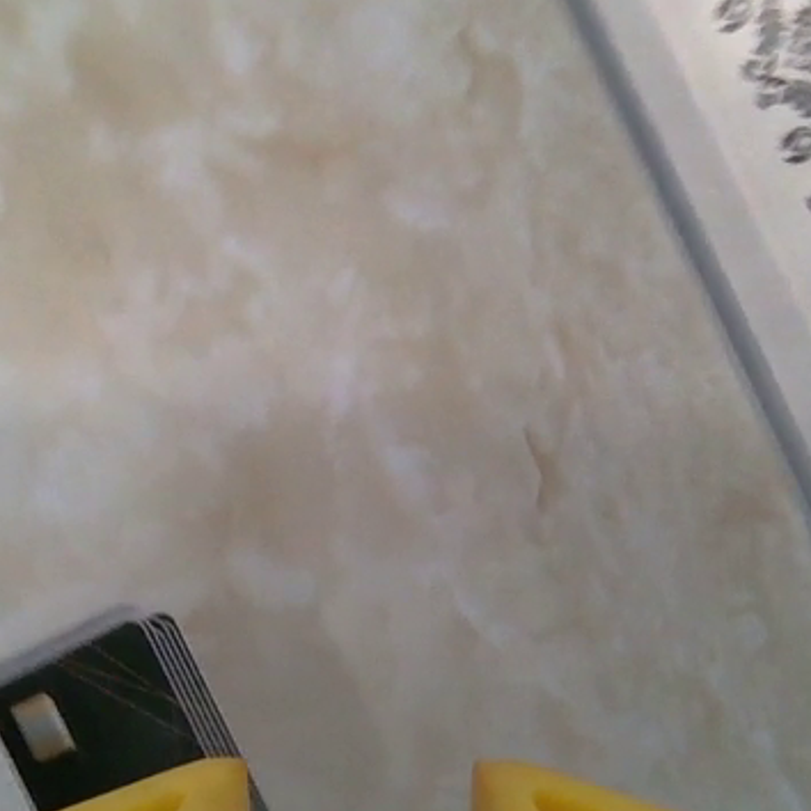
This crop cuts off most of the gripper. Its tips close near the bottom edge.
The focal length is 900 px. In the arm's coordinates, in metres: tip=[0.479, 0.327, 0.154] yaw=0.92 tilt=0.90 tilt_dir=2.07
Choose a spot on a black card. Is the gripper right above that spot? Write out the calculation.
Black card: at (117, 697)
Where the gripper would land: (81, 797)
Error right in the picture ~ -0.008 m (measured parallel to the ground, though from here the point appears right of the landing spot)
Error up in the picture ~ 0.017 m
Picture right, in the arm's axes = (cos(yaw), sin(yaw)) = (cos(0.92), sin(0.92)) = (0.606, 0.796)
Picture up, in the arm's axes = (-sin(yaw), cos(yaw)) = (-0.796, 0.606)
Move = error right * picture right + error up * picture up = -0.008 * (0.606, 0.796) + 0.017 * (-0.796, 0.606) = (-0.018, 0.004) m
Goal = tip + move = (0.479, 0.327) + (-0.018, 0.004) = (0.461, 0.331) m
Length of the move = sqrt((-0.018)**2 + 0.004**2) = 0.018 m
Lined up (within 0.02 m)? 0.018 < 0.02, so yes
